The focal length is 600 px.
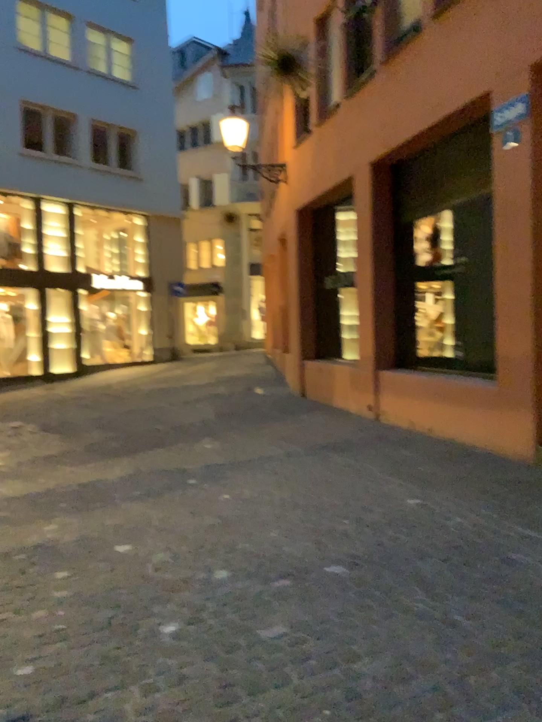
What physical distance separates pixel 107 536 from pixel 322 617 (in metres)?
1.94

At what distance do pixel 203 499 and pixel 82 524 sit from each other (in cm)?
91

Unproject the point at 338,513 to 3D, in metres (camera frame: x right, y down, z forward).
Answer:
(0.47, 1.09, 4.10)

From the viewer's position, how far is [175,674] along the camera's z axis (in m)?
2.34

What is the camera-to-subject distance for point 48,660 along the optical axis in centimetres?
253

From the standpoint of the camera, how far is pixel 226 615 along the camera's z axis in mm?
2773

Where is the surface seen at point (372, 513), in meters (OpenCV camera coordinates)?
(0.69, 1.07, 4.04)

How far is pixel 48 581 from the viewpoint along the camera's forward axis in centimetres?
336

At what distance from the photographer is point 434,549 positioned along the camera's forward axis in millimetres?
3346

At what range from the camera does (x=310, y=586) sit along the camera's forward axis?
118 inches

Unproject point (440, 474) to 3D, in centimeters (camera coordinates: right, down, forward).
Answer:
(138, 98, 490)

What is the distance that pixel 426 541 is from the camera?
3.47m

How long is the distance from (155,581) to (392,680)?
4.92 ft

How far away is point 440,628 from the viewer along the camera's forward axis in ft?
8.23

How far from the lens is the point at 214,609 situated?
284 cm
